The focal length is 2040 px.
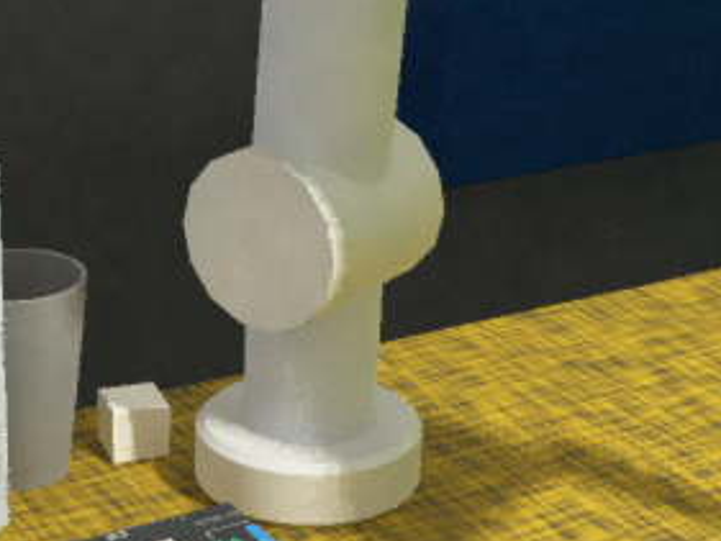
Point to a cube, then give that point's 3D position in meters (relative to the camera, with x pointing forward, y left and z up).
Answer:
(134, 421), at (1.042, 0.115, -0.077)

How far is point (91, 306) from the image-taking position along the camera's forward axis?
2.870m

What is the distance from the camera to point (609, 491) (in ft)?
3.412

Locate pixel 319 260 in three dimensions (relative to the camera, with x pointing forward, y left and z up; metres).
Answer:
(0.934, 0.019, 0.005)

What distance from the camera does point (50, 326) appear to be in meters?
0.981

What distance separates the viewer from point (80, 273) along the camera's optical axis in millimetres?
1008

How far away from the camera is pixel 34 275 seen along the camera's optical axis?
1.034 m

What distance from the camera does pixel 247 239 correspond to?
3.135 ft

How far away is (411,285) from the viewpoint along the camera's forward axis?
9.803 ft

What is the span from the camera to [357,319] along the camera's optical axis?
0.983 meters
